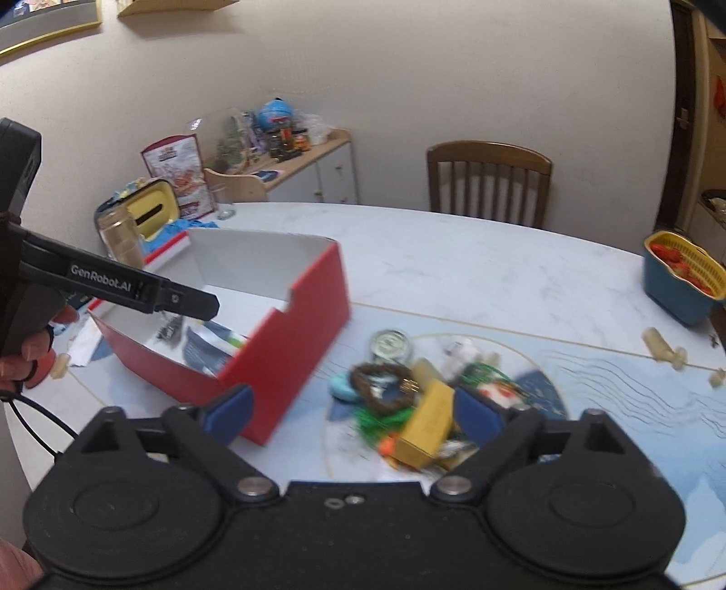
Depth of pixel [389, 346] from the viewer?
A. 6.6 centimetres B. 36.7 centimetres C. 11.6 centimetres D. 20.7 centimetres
B.
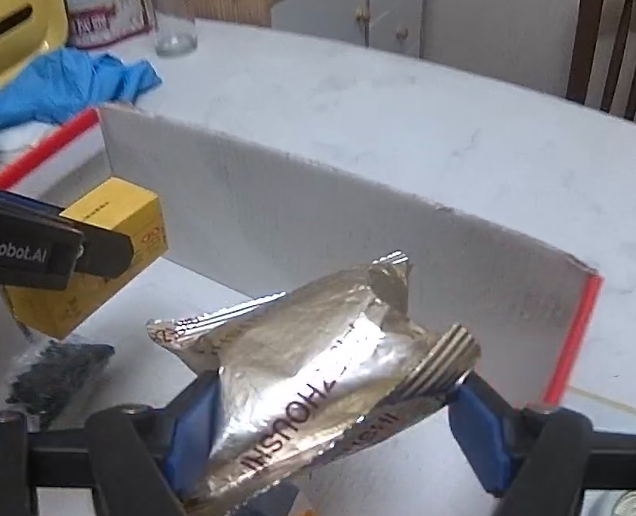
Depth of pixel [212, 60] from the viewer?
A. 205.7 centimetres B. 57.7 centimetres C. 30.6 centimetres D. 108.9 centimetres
B.
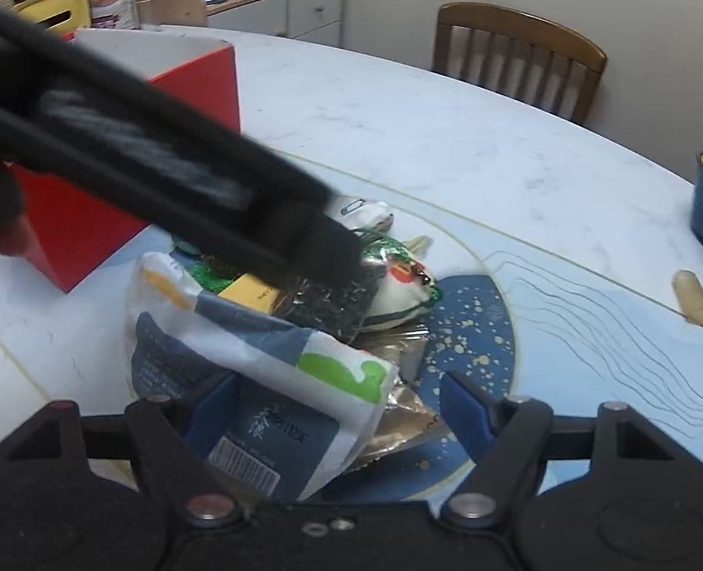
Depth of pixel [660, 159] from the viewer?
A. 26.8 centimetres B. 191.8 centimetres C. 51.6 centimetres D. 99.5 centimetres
D.
